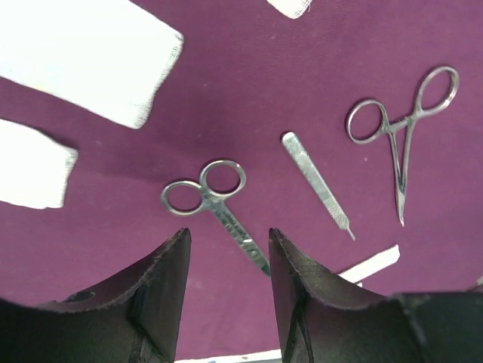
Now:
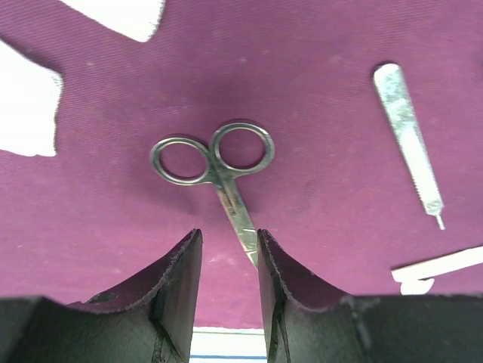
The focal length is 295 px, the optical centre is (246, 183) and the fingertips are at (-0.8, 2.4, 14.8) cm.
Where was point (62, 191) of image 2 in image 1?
[60, 236]
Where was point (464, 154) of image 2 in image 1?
[350, 184]
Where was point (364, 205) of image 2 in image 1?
[295, 225]
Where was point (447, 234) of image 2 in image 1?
[359, 243]
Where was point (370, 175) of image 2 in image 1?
[293, 202]
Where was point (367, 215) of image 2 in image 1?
[299, 233]
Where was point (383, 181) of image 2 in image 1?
[303, 207]
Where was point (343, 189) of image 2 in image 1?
[276, 214]
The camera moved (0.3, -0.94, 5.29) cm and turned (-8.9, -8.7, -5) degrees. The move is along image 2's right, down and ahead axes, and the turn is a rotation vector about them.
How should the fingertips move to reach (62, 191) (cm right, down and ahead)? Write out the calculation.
Match in image 1: (60, 236)
Lens distortion: small
Corrected for the turn = (60, 236) rotated by (8.9, 8.7, 5) degrees = (118, 174)
Disparity in x = 118 - 62 = 56 px
Pixels from centre = 118 - 246 = -128 px
Depth = (focal length * move right - pixels from centre * move ahead) / disparity = (295 * 0.3 - (-128) * 5.29) / 56 = (88.5 - (-677.12)) / 56 = 765.62 / 56 = 13.7 cm
Right of the camera ≈ -8.7 cm
Down from the camera ≈ 0.4 cm
From the fingertips = (right, down, depth) - fingertips = (-8.7, 0.4, 13.7) - (-0.8, 2.4, 14.8) = (-7.9, -2.0, -1.1) cm
Between the fingers? no
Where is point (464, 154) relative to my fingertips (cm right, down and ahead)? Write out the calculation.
Match in image 1: (350, 184)
Lens distortion: small
Corrected for the turn = (350, 184) rotated by (8.9, 8.7, 5) degrees = (407, 148)
Disparity in x = 407 - 464 = -57 px
Pixels from centre = 407 - 246 = 161 px
Depth = (focal length * move right - pixels from centre * move ahead) / disparity = (295 * 0.3 - 161 * 5.29) / (-57) = (88.5 - 851.69) / (-57) = -763.19 / (-57) = 13.4 cm
Right of the camera = (x - centre x) * depth / focal length = (464 - 246) * 13.4 / 295 = 9.9 cm
Down from the camera = (y - centre y) * depth / focal length = (154 - 183) * 13.4 / 295 = -1.3 cm
From the fingertips = (right, down, depth) - fingertips = (9.9, -1.3, 13.4) - (-0.8, 2.4, 14.8) = (10.7, -3.7, -1.4) cm
Between the fingers? no
